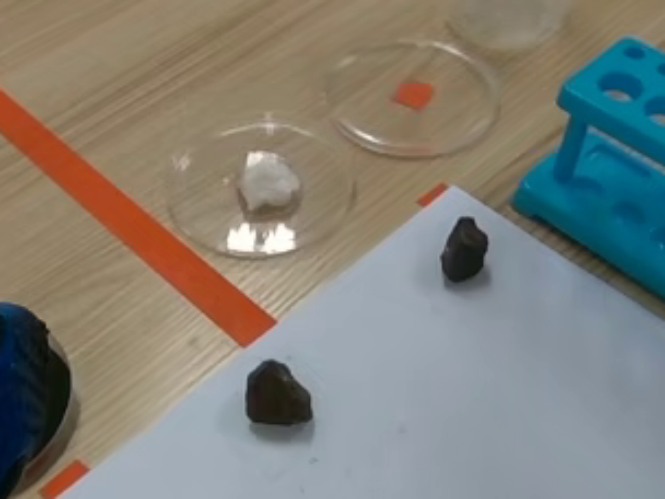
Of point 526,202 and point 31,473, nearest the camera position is point 31,473.
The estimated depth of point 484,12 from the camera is 49.1 cm.
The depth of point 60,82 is 49.5 cm.
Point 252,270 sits 40.1 cm from the camera.
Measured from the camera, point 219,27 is 52.6 cm away.
